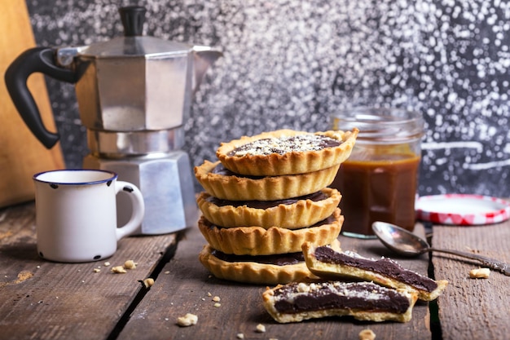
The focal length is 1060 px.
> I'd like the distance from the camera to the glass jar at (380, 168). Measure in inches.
33.0 inches
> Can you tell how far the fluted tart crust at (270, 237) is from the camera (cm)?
72.4 centimetres
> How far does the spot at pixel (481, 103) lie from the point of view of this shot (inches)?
37.7 inches
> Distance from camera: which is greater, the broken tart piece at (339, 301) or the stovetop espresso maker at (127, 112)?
The stovetop espresso maker
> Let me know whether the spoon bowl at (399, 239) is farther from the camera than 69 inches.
Nope
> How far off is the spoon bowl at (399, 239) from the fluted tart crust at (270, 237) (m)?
0.134 metres
